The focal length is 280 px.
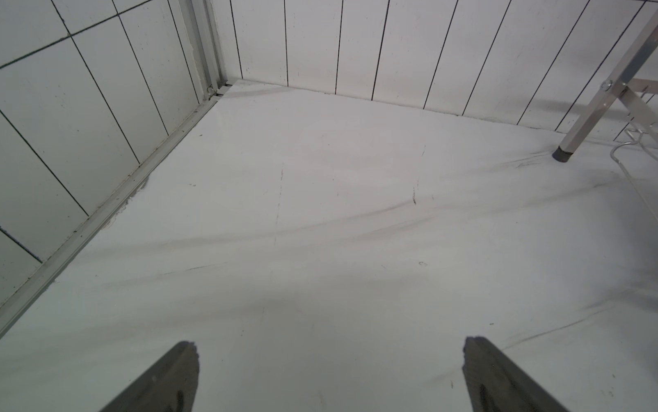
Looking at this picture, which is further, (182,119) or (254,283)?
(182,119)

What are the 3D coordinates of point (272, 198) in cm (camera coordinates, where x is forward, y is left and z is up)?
(25.8, 5.4, 0.7)

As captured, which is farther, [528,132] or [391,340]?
[528,132]

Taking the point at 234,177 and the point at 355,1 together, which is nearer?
the point at 234,177

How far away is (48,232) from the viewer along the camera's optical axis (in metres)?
0.241

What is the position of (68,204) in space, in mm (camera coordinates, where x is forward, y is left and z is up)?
(255, 255, 1)

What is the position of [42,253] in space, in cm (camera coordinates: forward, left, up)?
(23.6, 26.0, -4.0)

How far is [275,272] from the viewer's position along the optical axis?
0.212 m

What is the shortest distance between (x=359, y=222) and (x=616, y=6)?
14.37 inches

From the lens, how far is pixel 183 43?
1.176 ft

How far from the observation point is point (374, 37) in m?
0.365

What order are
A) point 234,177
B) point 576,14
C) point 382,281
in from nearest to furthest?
point 382,281 → point 234,177 → point 576,14

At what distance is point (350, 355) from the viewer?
183 millimetres

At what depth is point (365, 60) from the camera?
15.21 inches

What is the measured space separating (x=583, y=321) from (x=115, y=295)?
0.345 meters

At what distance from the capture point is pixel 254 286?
0.667 ft

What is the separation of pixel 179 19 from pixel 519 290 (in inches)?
18.47

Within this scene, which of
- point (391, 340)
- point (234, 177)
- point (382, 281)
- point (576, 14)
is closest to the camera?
point (391, 340)

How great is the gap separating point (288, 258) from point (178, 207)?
0.115 m

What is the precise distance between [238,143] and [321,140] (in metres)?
0.097

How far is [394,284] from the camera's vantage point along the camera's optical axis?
0.706ft

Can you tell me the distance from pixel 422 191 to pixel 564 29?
260 mm

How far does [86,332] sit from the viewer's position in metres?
0.180
